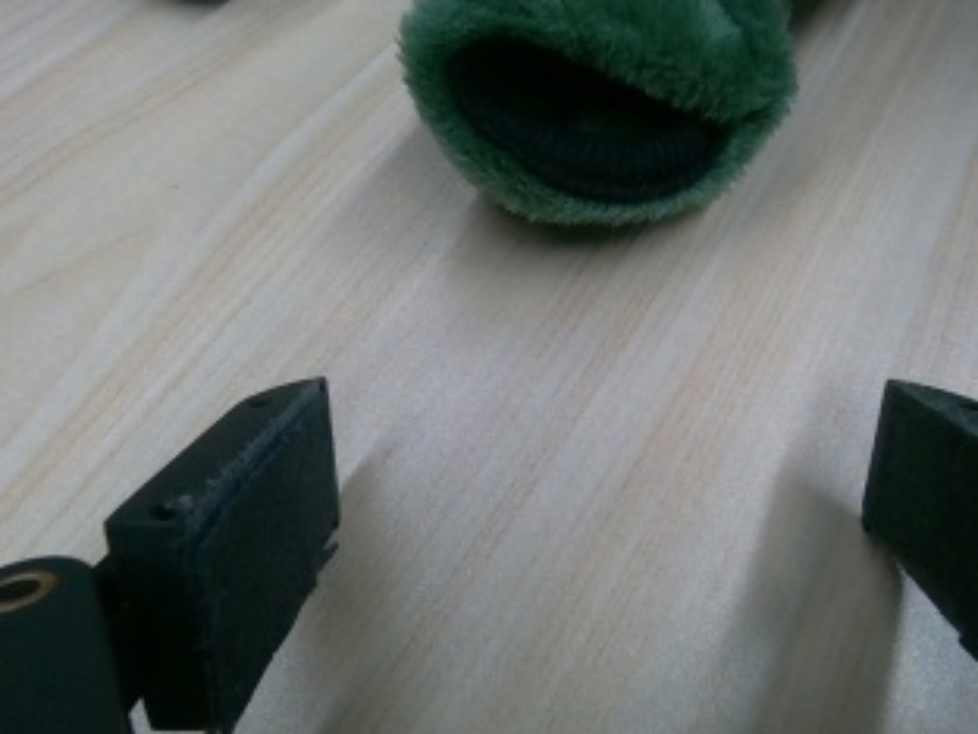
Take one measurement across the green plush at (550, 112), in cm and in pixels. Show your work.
Physical span ≈ 6.1 cm
Edge pixels: (421, 112), (782, 112)
Apparent span = 782 - 421 = 361 px
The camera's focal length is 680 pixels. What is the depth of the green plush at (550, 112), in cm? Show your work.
Distance from the camera = focal length × physical span / apparent span = 680 × 6.1 / 361 = 11.5 cm
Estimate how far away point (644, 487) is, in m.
0.11
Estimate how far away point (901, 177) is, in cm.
13.6
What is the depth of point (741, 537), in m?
0.10
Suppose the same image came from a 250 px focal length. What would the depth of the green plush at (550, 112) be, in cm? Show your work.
Distance from the camera = focal length × physical span / apparent span = 250 × 6.1 / 361 = 4.2 cm
